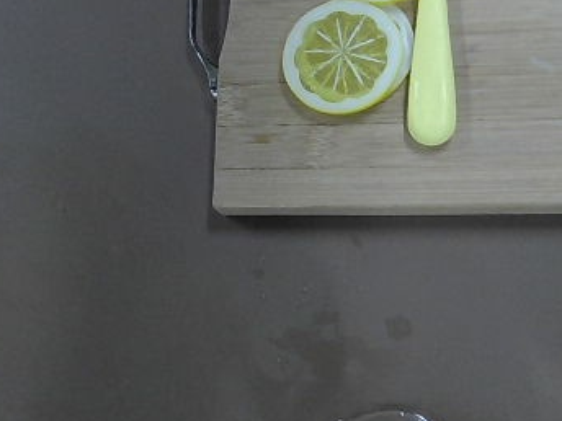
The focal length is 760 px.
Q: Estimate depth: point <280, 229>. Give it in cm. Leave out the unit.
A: 38.2
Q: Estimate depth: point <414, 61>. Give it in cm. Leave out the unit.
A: 36.7
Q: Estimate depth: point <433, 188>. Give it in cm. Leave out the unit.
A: 36.2
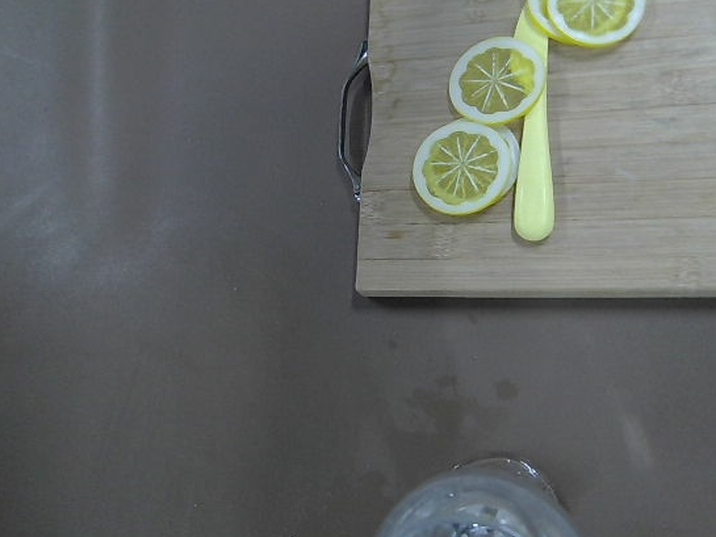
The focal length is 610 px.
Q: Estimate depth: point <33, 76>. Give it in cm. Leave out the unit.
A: 50.2
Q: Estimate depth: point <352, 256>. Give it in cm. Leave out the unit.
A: 39.4
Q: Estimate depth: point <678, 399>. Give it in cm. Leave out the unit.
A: 32.3
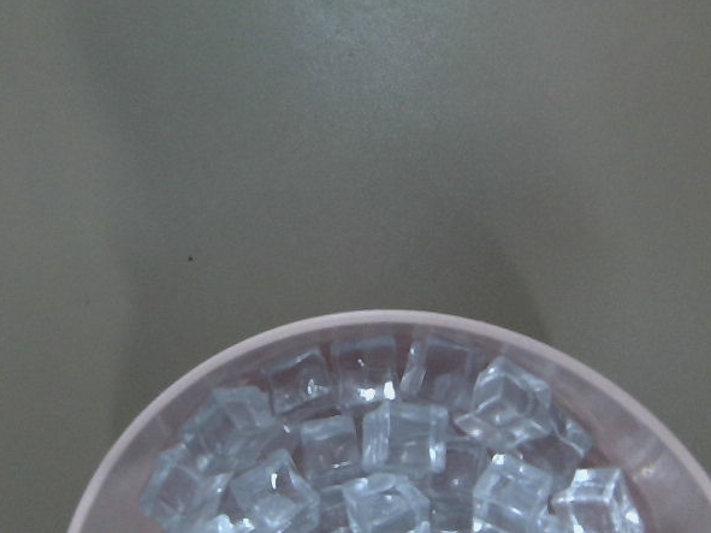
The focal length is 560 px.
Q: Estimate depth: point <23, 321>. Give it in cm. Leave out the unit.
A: 26.6
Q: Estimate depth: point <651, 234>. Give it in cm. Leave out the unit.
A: 24.1
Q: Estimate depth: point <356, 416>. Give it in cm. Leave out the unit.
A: 19.0
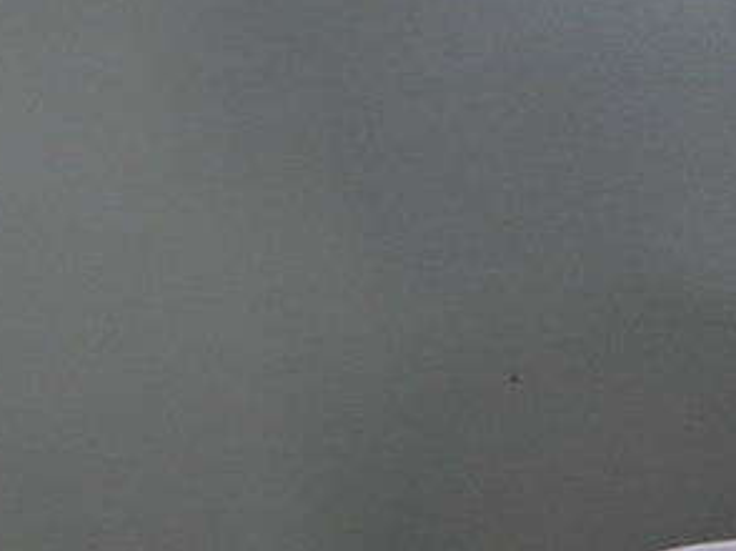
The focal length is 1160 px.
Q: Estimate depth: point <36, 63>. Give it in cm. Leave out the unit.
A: 41.6
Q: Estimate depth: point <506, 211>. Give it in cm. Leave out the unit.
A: 36.6
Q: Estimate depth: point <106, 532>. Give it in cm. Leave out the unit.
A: 40.1
